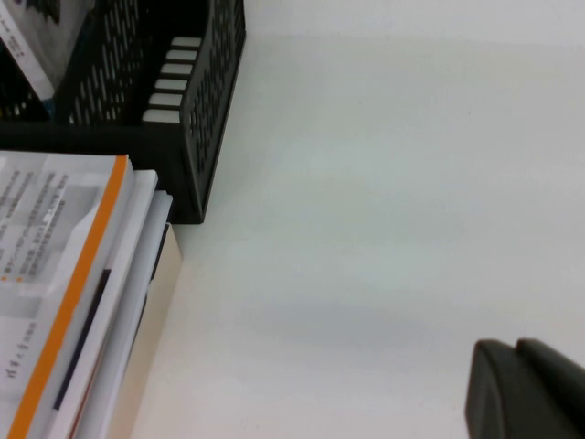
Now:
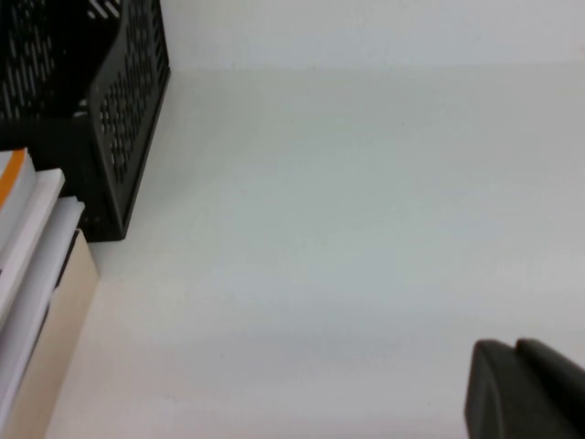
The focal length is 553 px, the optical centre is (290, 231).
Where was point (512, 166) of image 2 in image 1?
[570, 173]
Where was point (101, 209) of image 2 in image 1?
[185, 199]
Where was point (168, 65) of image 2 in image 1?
[244, 29]
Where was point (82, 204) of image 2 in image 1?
[171, 197]
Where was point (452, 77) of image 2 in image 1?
[527, 59]
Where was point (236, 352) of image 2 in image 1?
[295, 343]
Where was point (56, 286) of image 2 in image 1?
[151, 279]
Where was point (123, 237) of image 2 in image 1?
[202, 221]
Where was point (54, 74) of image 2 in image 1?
[140, 43]
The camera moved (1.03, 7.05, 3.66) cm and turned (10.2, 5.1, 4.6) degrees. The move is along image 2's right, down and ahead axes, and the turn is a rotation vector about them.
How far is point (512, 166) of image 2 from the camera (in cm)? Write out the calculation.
Same point in image 1: (570, 173)
Lens distortion: small
With the camera's turn undone = (570, 173) rotated by (-10.2, -5.1, -4.6) degrees = (508, 253)
Parallax in y = 253 - 166 = 87 px
Pixels from centre = 253 - 231 = 22 px
Depth = (focal length × move down - pixels from centre × move ahead) / parallax = (553 × 7.05 - 22 × 3.66) / 87 = (3898.65 - 80.52) / 87 = 3818.13 / 87 = 43.9 cm
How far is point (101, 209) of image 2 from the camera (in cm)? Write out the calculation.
Same point in image 1: (185, 199)
Lens distortion: small
With the camera's turn undone = (185, 199) rotated by (-10.2, -5.1, -4.6) degrees = (134, 309)
Parallax in y = 309 - 209 = 100 px
Pixels from centre = 309 - 231 = 78 px
Depth = (focal length × move down - pixels from centre × move ahead) / parallax = (553 × 7.05 - 78 × 3.66) / 100 = (3898.65 - 285.48) / 100 = 3613.17 / 100 = 36.1 cm
